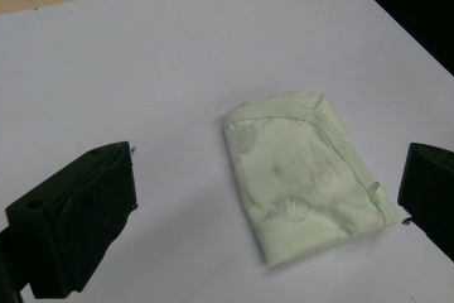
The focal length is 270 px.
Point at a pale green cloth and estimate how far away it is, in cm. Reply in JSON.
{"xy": [315, 201], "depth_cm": 20.4}
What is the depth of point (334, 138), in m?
0.232
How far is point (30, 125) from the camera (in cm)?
18.9
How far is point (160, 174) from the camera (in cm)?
19.9
